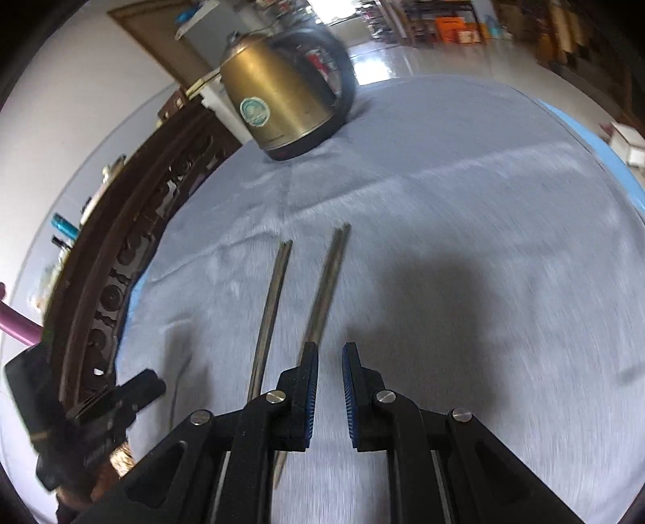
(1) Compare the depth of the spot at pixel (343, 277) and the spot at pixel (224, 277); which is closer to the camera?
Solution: the spot at pixel (343, 277)
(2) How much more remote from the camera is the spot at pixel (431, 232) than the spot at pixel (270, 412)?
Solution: 109 millimeters
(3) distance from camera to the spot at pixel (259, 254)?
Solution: 269 millimeters
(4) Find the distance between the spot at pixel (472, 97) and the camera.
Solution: 232 millimeters
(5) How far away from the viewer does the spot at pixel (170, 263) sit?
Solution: 391 millimeters
